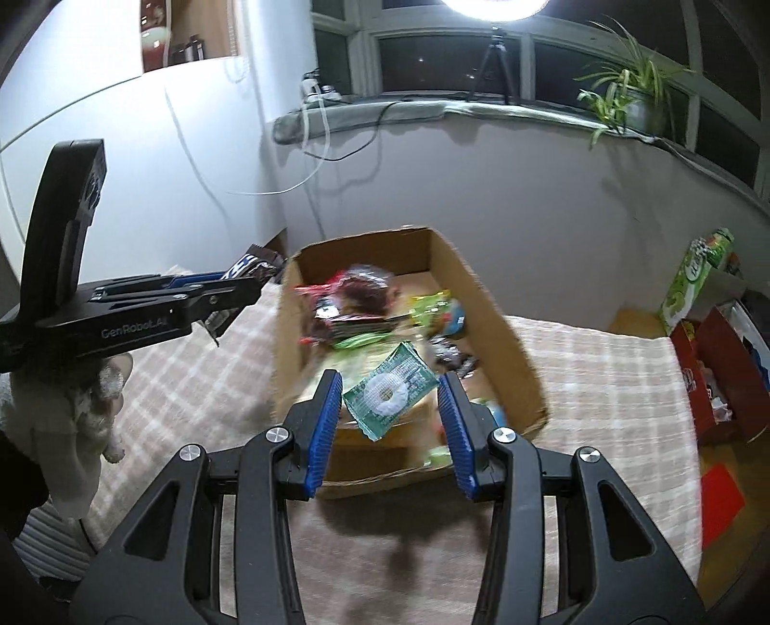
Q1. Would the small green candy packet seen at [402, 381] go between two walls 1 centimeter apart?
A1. no

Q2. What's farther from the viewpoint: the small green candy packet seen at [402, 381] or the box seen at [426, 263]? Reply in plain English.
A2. For the small green candy packet seen at [402, 381] versus the box seen at [426, 263], the deeper object is the box.

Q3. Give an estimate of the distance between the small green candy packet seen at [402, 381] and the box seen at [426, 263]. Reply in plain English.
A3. Straight-line distance, the small green candy packet seen at [402, 381] to the box seen at [426, 263]: 25.8 centimeters.

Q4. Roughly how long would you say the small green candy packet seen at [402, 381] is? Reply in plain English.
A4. Tip to tip, the small green candy packet seen at [402, 381] measures about 3.7 centimeters.

